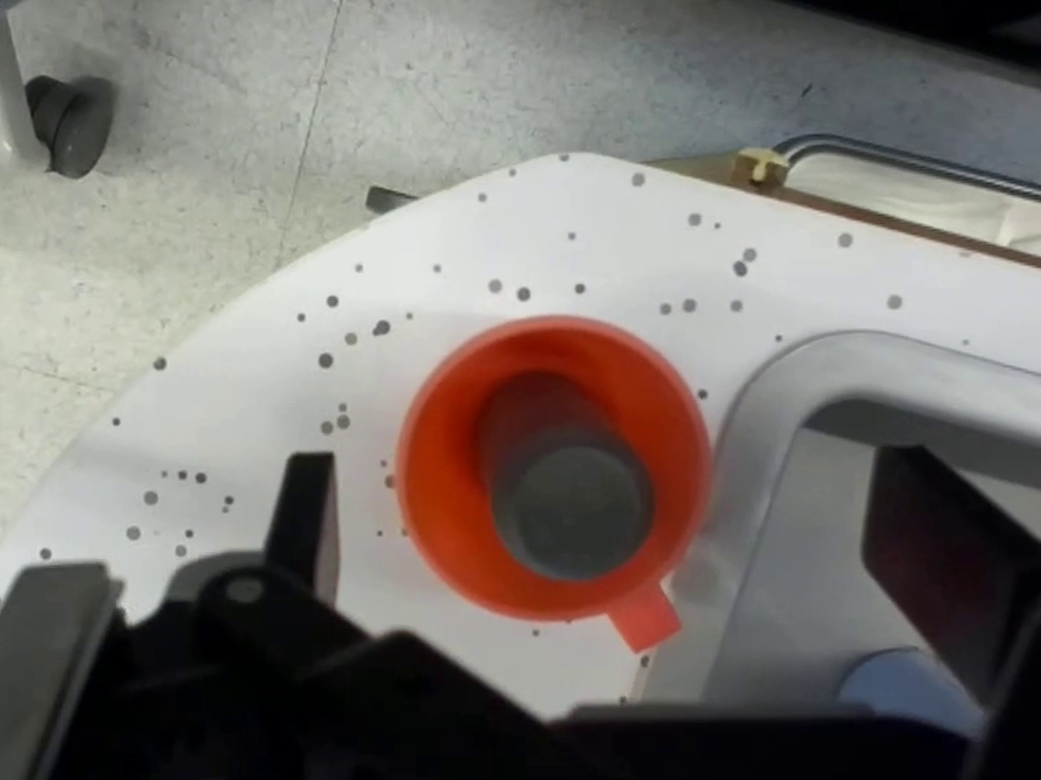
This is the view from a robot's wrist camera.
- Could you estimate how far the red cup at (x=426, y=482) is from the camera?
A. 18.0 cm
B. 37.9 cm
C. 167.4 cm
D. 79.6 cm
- A. 18.0 cm
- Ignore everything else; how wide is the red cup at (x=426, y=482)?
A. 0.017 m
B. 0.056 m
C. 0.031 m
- B. 0.056 m
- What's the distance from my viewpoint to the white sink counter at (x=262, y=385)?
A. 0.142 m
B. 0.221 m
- B. 0.221 m
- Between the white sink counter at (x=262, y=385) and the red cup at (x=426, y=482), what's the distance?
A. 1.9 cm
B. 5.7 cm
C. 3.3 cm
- B. 5.7 cm
